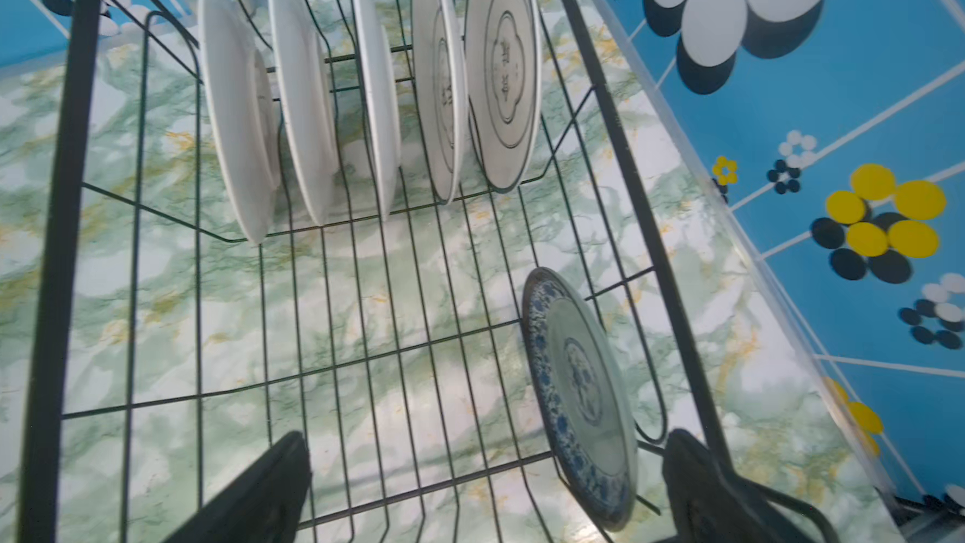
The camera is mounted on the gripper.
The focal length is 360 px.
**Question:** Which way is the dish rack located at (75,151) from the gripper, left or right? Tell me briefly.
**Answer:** Hmm, left.

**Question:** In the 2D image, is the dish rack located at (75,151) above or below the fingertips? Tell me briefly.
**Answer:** The dish rack located at (75,151) appears above the fingertips in the 2D image.

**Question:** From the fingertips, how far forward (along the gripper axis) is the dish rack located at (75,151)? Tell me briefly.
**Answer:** Still 13.7 centimetres.

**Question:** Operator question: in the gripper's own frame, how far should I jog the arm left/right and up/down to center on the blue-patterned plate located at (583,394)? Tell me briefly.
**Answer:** The gripper should go 6.7 centimetres right and 9.5 centimetres down.

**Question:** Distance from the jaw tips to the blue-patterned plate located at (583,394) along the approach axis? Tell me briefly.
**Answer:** 10.6 centimetres more.

